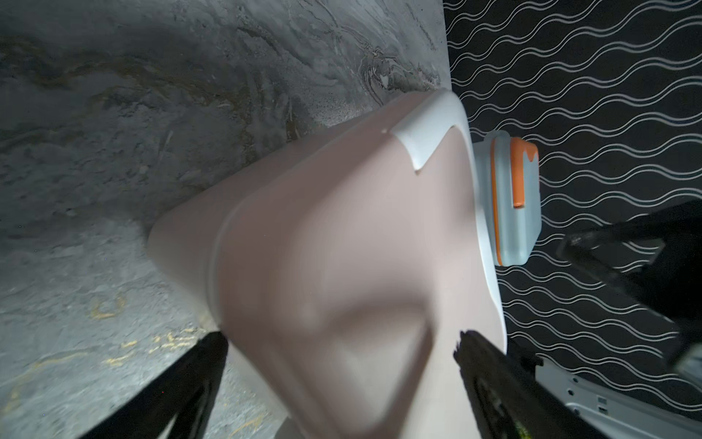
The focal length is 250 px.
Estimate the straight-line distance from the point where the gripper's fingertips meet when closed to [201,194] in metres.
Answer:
0.138

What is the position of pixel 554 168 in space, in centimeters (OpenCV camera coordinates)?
(44.0, -7.8, 51.5)

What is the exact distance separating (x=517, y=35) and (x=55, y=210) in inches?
28.65

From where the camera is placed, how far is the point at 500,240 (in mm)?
304

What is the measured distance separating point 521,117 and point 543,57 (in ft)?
0.359

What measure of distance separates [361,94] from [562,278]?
0.585 m

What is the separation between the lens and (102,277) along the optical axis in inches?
5.46

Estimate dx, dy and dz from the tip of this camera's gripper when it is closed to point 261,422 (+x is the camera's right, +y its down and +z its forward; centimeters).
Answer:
(-7.1, 11.8, 11.0)

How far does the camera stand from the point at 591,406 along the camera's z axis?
28.9cm

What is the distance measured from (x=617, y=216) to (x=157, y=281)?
70.7 cm

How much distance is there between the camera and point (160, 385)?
0.222 ft

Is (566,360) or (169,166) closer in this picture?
(169,166)

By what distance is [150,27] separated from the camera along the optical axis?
15.8cm

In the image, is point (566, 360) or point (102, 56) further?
point (566, 360)

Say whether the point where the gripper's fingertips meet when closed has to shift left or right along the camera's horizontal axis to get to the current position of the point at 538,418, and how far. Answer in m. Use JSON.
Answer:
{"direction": "right", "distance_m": 0.047}

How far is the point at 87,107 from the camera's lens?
0.446 feet

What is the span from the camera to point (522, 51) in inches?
20.28

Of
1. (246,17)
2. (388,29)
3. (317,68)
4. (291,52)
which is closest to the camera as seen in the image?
(246,17)

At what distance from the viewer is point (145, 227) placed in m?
0.154

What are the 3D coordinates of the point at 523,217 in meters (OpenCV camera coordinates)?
(0.215, 0.011, 0.296)

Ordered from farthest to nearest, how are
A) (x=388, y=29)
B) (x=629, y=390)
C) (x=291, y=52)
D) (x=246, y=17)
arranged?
(x=629, y=390)
(x=388, y=29)
(x=291, y=52)
(x=246, y=17)

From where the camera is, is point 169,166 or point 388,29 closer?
point 169,166

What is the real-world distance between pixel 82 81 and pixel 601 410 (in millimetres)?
549

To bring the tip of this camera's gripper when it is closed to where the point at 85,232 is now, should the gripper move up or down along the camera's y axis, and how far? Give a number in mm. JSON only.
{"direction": "up", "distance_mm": 38}

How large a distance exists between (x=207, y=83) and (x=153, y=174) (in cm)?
7.4

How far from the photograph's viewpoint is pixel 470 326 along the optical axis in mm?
166

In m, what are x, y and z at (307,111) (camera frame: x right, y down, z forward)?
(-0.039, -0.093, 0.251)
